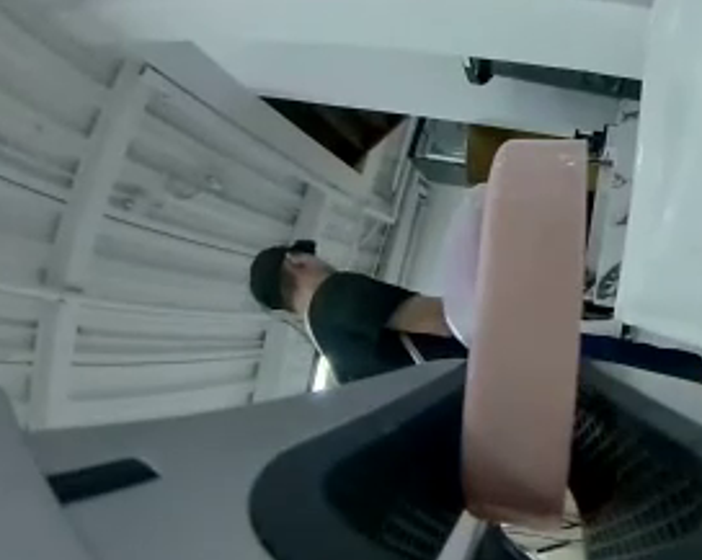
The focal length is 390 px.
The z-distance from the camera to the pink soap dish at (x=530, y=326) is 8.1 cm.
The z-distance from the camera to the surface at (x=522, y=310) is 8.2 cm.
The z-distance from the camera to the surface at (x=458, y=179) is 270.3 cm.
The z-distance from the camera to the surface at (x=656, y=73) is 36.8 cm.
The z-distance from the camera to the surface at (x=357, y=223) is 402.5 cm.
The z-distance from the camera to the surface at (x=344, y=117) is 320.1 cm.
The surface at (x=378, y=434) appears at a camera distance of 7.9 cm.
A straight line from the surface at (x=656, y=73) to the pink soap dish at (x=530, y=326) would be 55.2 cm long.
